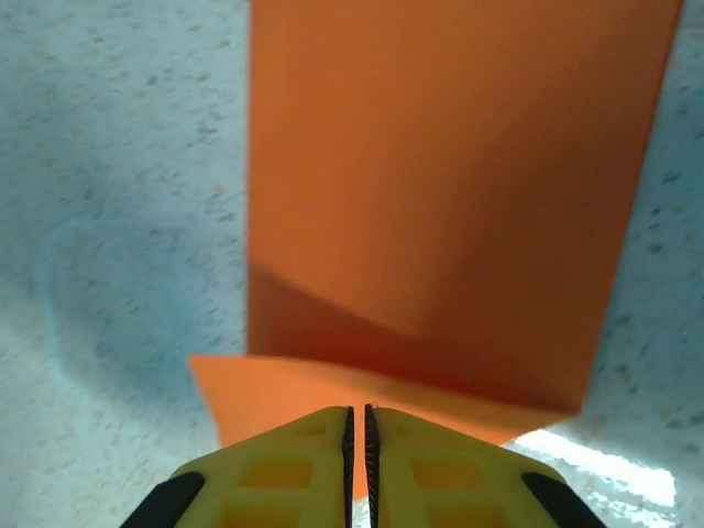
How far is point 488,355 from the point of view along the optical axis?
0.099m

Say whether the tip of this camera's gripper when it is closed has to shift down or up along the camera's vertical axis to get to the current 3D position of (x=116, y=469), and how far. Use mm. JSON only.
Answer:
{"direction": "down", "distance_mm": 66}

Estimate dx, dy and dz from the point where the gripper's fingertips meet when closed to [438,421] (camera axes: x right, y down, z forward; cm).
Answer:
(2.0, 0.5, 1.6)

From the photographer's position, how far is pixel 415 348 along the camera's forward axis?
4.30 inches

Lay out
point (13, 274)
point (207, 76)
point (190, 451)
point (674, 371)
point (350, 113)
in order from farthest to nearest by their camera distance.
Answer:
1. point (13, 274)
2. point (190, 451)
3. point (207, 76)
4. point (350, 113)
5. point (674, 371)

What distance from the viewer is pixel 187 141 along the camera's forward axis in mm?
138

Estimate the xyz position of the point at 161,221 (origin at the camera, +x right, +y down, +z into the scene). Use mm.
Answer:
(-69, -17, 154)

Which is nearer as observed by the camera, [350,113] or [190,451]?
[350,113]

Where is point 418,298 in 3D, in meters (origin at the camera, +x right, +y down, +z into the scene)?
(0.016, 0.007, 0.106)

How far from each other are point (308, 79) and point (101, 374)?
171 millimetres

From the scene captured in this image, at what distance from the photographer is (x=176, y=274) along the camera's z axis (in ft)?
0.509

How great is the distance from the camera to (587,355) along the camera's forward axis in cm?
8.9

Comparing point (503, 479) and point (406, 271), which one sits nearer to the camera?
point (503, 479)

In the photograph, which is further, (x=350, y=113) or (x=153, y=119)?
(x=153, y=119)

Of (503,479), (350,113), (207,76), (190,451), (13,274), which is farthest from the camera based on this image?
(13,274)

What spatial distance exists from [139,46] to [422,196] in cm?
11.1

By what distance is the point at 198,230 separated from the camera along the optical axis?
0.473ft

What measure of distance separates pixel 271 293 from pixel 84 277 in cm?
11.1

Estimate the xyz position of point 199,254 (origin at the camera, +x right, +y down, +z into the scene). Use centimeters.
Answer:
(-5.2, -0.5, 14.6)

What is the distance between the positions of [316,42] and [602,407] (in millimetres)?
107

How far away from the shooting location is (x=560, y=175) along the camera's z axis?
3.34 inches

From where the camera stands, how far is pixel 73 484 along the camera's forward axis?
0.246 m

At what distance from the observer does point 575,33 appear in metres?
0.078

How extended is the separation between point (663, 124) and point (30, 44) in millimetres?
221

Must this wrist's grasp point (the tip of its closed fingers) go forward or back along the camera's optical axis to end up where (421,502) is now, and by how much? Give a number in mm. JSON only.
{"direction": "back", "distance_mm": 37}

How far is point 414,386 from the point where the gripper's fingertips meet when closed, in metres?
0.024

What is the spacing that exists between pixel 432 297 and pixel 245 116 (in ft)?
0.243
